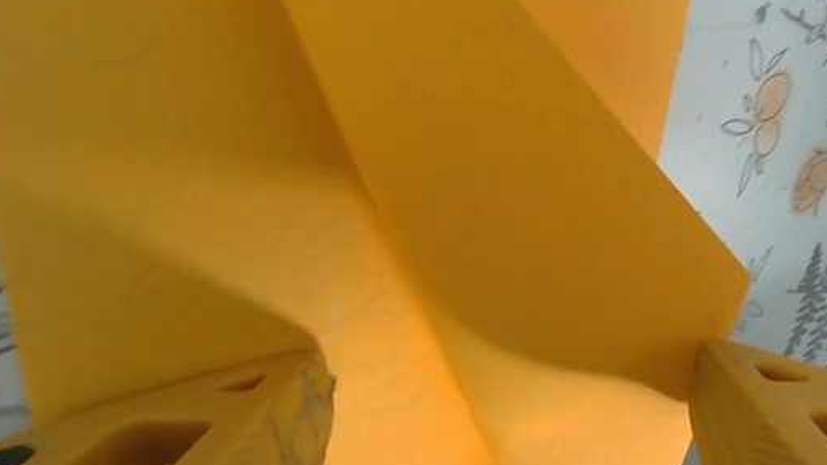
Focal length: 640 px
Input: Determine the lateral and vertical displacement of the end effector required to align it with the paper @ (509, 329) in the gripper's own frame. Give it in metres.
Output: Right by 0.000 m; up by 0.005 m
